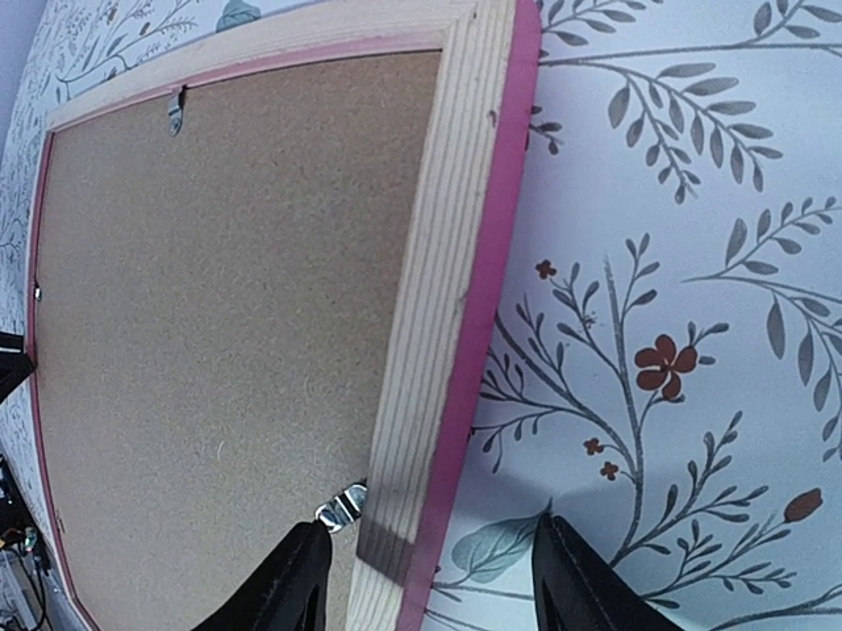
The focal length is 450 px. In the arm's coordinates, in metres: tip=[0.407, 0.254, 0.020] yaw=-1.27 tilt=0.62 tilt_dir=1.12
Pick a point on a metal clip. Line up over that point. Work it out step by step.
Metal clip: pixel (344, 509)
Going straight down, the gripper lands at: (431, 540)
Error right in the image: about -0.027 m
Error up in the image: about 0.000 m
Image right, in the arm's axes = (cos(yaw), sin(yaw)) = (cos(-1.27), sin(-1.27)) = (0.296, -0.955)
Image up, in the arm's axes = (-sin(yaw), cos(yaw)) = (0.955, 0.296)
Move = error right * image right + error up * image up = -0.027 * (0.296, -0.955) + 0.000 * (0.955, 0.296) = (-0.008, 0.026) m
Goal = tip + move = (0.407, 0.254) + (-0.008, 0.026) = (0.399, 0.280) m
Distance to move = sqrt((-0.008)^2 + 0.026^2) = 0.027 m
Lined up already (within 0.02 m)? 0.027 >= 0.02, so no
